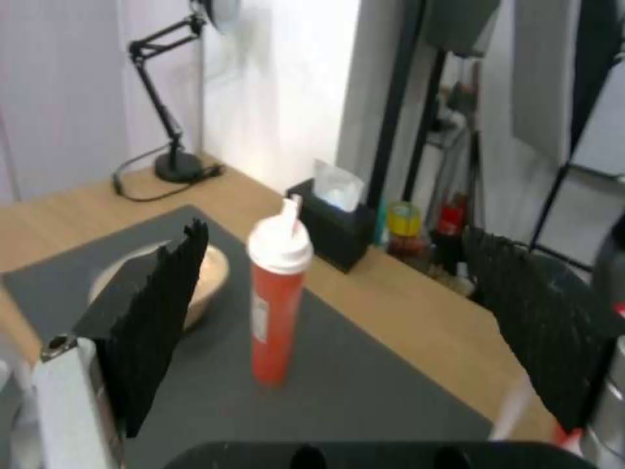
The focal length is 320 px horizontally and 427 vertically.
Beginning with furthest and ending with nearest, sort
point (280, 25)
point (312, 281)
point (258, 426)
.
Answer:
point (280, 25) → point (312, 281) → point (258, 426)

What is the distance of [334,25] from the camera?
793mm

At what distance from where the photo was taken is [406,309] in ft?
2.299

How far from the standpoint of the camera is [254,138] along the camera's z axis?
3.325ft

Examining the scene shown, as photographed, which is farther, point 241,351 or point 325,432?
point 241,351

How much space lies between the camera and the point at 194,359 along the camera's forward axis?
509 millimetres

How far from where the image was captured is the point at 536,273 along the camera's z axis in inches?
3.49

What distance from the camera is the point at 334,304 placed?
667 millimetres

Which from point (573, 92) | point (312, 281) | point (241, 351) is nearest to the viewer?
point (241, 351)

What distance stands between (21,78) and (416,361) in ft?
4.118

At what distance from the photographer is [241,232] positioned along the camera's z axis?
802 mm

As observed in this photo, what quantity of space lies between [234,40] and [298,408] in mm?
840

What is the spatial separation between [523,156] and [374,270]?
2266 millimetres

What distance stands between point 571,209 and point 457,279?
1.124m

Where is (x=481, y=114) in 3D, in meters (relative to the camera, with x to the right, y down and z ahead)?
(1.343, -0.728, 2.509)

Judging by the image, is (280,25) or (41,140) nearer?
(280,25)

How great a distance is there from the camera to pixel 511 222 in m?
2.585

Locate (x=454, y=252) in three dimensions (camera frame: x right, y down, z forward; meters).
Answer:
(0.995, 0.086, 2.218)

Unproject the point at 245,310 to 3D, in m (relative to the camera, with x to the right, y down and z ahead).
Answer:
(-0.129, 0.106, 0.605)

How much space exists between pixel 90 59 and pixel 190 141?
406 mm

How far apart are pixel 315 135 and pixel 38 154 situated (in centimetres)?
93.1

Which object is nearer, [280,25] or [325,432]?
[325,432]

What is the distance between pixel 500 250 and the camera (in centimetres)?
10.2
